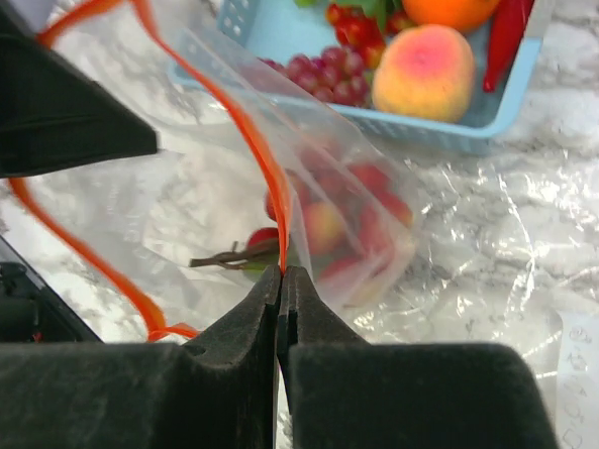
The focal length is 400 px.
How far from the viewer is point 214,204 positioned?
42.9cm

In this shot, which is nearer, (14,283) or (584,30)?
(584,30)

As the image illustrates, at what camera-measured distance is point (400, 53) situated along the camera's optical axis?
11.15 inches

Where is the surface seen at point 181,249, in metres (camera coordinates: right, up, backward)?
(-0.131, -0.028, -0.442)

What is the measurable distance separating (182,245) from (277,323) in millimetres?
370

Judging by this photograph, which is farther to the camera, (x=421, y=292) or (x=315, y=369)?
(x=421, y=292)

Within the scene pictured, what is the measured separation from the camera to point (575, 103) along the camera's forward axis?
0.967 feet

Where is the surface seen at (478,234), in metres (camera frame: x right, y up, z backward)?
(0.143, -0.008, -0.315)

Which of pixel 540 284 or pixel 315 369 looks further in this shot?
pixel 540 284

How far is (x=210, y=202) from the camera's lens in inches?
16.98

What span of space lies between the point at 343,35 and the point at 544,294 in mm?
272

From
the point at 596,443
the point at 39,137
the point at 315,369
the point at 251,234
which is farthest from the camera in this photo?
the point at 251,234

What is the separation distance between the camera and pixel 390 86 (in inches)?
11.27

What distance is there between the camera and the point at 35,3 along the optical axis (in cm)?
60.2

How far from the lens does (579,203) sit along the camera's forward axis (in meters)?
0.29

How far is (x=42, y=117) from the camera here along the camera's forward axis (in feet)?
0.63

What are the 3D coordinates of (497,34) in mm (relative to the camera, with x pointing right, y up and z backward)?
(152, 146, -300)

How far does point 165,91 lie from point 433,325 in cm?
39.5

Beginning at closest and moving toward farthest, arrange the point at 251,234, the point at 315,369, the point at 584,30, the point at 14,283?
the point at 315,369
the point at 584,30
the point at 251,234
the point at 14,283

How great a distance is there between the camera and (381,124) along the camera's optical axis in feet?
0.97

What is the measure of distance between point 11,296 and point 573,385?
0.64m

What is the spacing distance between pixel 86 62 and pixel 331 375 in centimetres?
64.3

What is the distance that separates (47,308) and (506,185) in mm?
556
